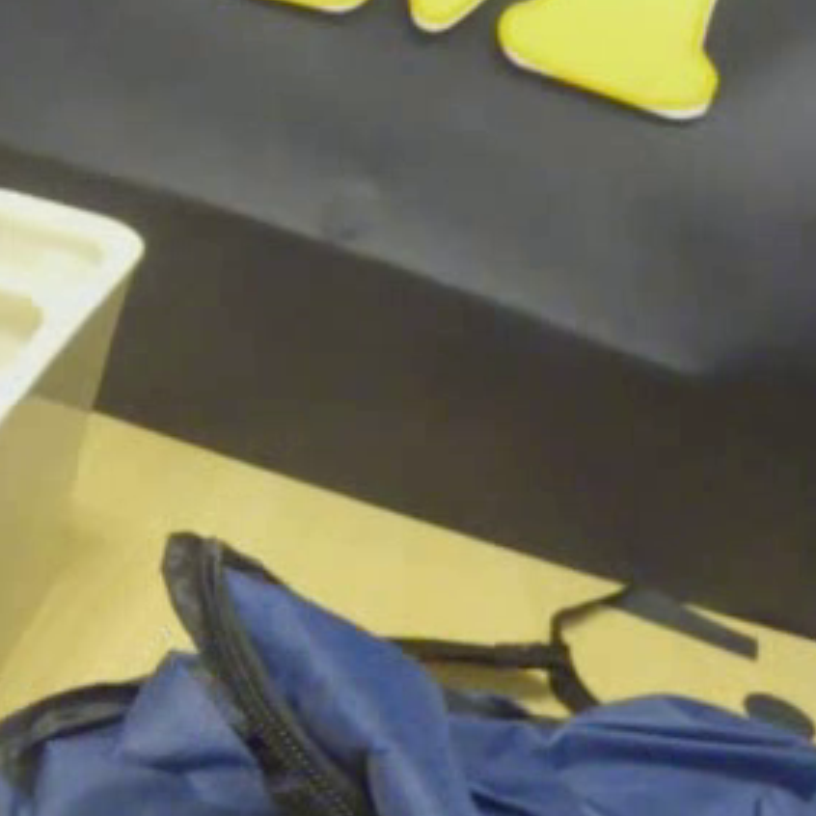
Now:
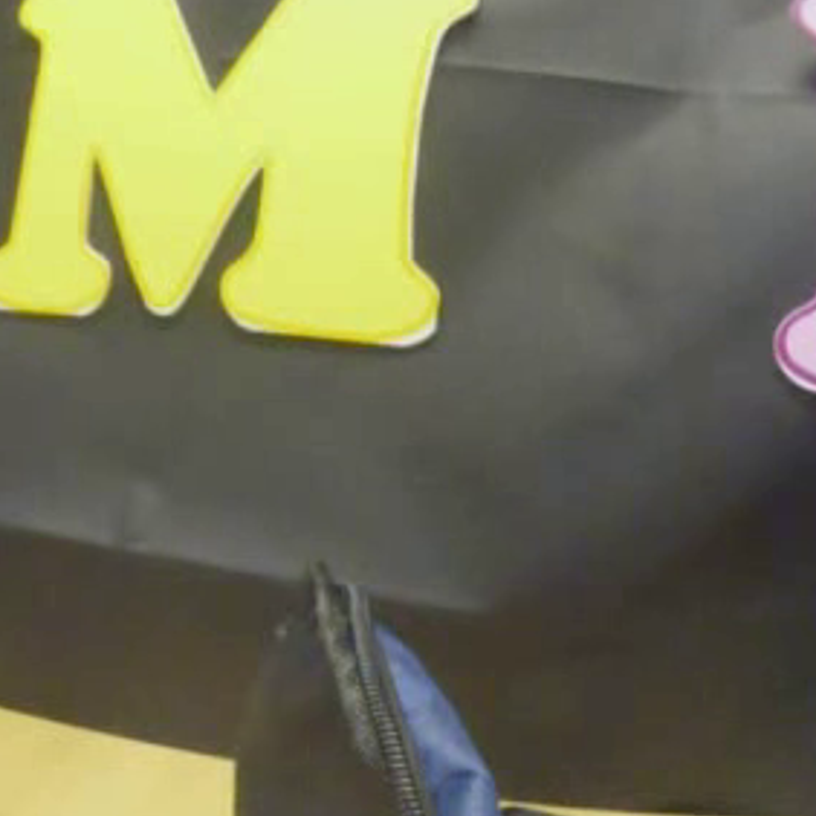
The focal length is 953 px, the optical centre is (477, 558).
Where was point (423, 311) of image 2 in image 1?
[701, 93]
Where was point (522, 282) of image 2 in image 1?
[794, 95]
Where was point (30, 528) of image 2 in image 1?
[208, 214]
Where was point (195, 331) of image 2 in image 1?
[457, 54]
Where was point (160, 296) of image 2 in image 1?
[432, 13]
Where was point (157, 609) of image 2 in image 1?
[334, 320]
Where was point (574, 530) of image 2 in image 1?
[783, 323]
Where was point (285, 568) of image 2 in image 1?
[494, 300]
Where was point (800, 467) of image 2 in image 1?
out of view
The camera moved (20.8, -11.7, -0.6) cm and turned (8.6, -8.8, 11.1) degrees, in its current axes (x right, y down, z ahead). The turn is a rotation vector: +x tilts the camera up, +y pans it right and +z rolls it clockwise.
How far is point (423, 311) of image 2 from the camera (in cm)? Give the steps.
Same point in image 1: (701, 93)
Lens distortion: too large to triangulate
Depth ≈ 58.7 cm
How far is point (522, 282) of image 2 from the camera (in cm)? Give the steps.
Same point in image 1: (794, 95)
Lens distortion: too large to triangulate
Depth ≈ 57.0 cm
